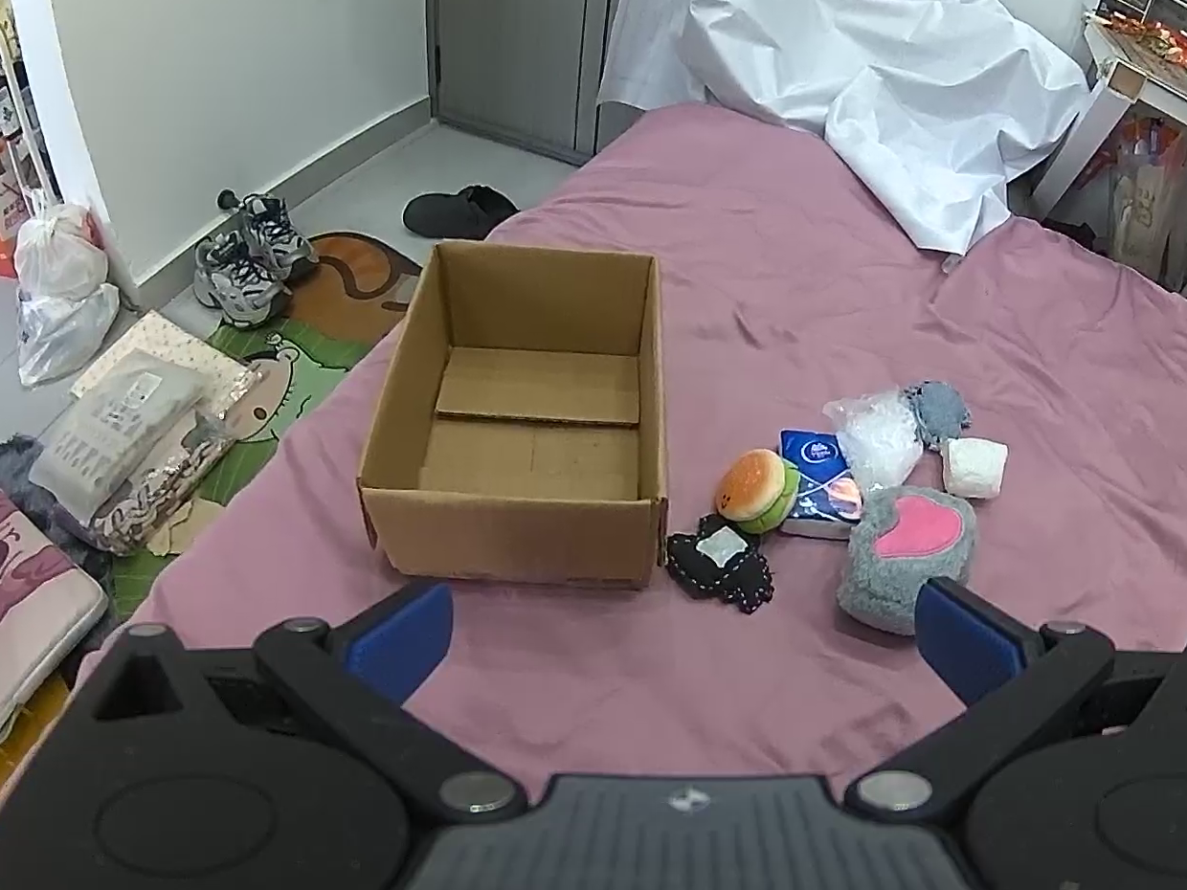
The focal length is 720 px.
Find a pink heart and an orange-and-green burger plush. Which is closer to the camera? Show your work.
Pink heart: at (926, 527), depth ≈ 37.2 cm
Orange-and-green burger plush: at (755, 493), depth ≈ 41.3 cm
Comparison: 37.2 < 41.3
Closer: pink heart
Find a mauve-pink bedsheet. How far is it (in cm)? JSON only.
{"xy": [1150, 510], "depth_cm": 46.1}
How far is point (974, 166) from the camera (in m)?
0.830
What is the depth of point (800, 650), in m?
0.389
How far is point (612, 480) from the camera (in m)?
0.449
